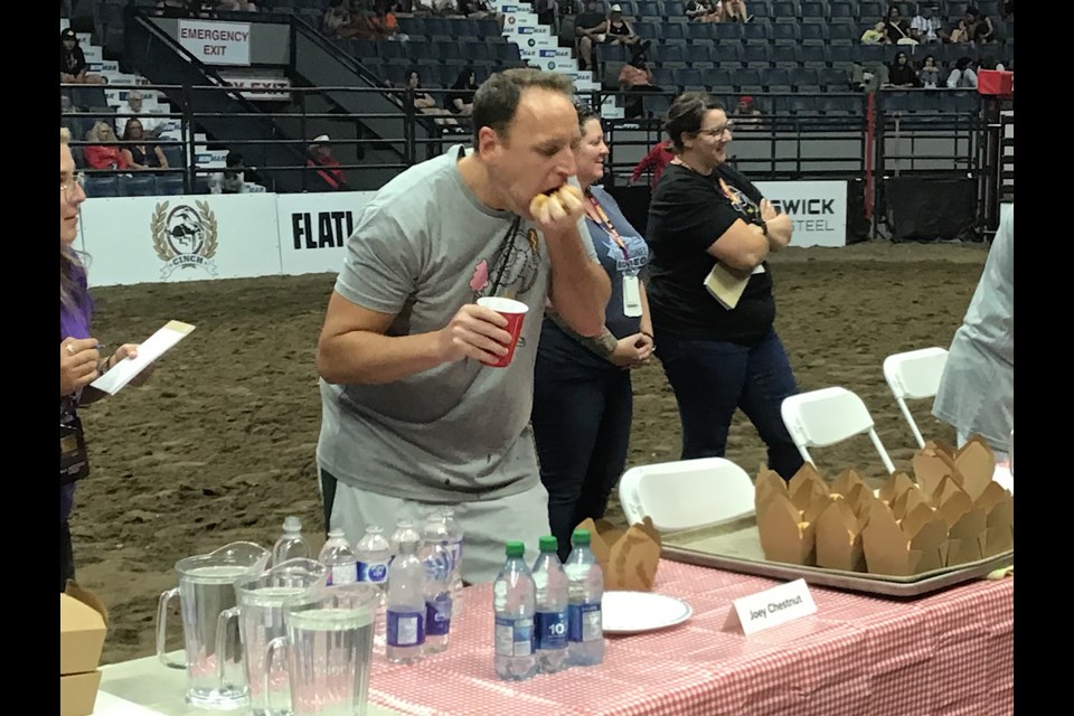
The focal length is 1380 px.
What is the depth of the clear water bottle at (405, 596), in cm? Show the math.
Edges: (405, 531), (405, 664)
Physical size ≈ 20.8 cm
Size in the image = 664 - 531 = 133 px
Distance = focal length × physical size / size in the image = 1380 × 20.8 / 133 = 215.8 cm
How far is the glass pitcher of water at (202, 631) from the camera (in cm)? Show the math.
Edges: (232, 542), (204, 708)
Physical size ≈ 24.4 cm
Size in the image = √((232 - 204)² + (708 - 542)²) = 168 px
Distance = focal length × physical size / size in the image = 1380 × 24.4 / 168 = 200.4 cm
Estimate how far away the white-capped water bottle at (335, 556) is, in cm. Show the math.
Edges: (330, 531), (347, 584)
Physical size ≈ 8.9 cm
Size in the image = √((347 - 330)² + (584 - 531)²) = 56 px
Distance = focal length × physical size / size in the image = 1380 × 8.9 / 56 = 219.3 cm
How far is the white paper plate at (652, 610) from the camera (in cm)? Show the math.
Edges: (601, 613), (692, 613)
Physical size ≈ 16.0 cm
Size in the image = 692 - 601 = 91 px
Distance = focal length × physical size / size in the image = 1380 × 16.0 / 91 = 242.6 cm
